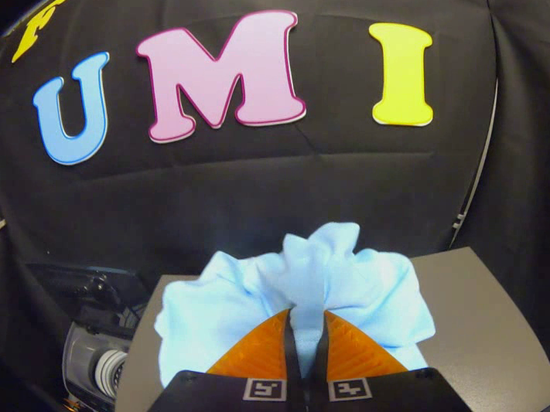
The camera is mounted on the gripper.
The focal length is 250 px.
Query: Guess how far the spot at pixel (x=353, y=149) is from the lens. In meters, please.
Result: 0.530 meters.
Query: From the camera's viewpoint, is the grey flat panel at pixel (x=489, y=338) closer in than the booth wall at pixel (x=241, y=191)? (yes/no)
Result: Yes.
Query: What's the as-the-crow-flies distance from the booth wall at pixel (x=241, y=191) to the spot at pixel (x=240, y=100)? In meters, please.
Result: 0.234 meters.
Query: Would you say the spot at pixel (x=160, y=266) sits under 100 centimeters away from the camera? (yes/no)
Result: Yes.
